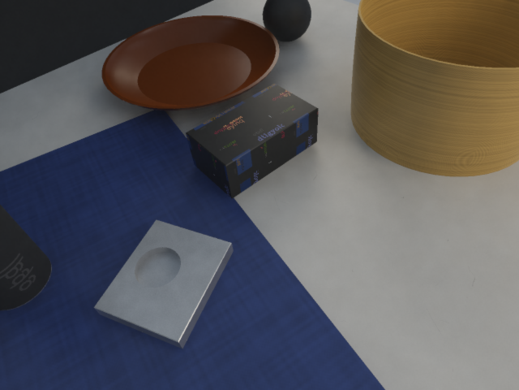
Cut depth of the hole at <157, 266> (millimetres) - 7 millimeters
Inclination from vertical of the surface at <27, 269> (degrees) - 0°
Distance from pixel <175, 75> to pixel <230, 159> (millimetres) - 228 millimeters
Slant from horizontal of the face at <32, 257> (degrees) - 90°
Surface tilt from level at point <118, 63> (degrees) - 36°
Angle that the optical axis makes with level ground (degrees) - 49°
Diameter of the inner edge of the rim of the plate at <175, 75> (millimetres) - 215 millimeters
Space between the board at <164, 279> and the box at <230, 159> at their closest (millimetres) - 51 millimeters
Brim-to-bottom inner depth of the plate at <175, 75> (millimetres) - 22 millimeters
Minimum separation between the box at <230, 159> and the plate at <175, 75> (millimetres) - 33 millimeters
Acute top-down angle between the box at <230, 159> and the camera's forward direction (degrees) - 54°
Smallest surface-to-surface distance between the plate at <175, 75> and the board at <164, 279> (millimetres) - 140 millimeters
